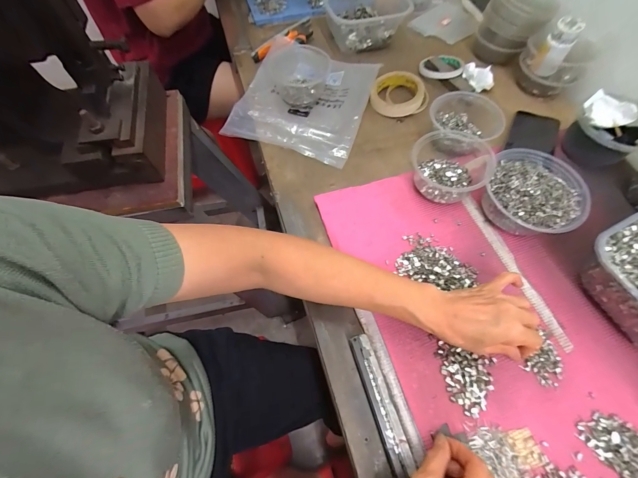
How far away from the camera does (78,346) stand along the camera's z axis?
0.652 feet

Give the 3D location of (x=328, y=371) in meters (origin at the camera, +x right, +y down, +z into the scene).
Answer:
(0.012, 0.167, 0.367)

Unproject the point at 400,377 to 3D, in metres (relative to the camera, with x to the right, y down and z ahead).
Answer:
(0.097, 0.166, 0.349)

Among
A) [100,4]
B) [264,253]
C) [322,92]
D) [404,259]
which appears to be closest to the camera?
[264,253]

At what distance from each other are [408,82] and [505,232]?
34.1 cm

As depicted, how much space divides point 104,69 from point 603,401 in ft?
2.623

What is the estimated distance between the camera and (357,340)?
1.149 feet

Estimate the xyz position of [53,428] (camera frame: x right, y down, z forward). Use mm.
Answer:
(-170, 121, 187)

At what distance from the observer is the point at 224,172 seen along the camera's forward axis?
0.861m

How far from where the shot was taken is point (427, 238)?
0.428 m

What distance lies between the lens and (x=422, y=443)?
317 mm

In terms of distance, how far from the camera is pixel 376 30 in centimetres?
60.9

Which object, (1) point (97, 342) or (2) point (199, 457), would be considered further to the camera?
(2) point (199, 457)

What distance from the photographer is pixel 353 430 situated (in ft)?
1.100

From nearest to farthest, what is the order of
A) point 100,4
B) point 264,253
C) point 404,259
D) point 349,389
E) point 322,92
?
point 264,253 < point 349,389 < point 404,259 < point 322,92 < point 100,4

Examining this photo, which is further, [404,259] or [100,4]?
[100,4]

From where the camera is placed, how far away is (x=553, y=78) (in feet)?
1.785

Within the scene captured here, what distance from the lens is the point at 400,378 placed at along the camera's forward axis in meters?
0.349

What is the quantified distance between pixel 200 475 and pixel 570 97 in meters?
0.872

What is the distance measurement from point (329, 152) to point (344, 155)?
0.029 m

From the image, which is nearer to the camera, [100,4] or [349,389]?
[349,389]

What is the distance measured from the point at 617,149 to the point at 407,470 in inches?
21.32

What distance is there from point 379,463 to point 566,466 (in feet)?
0.639
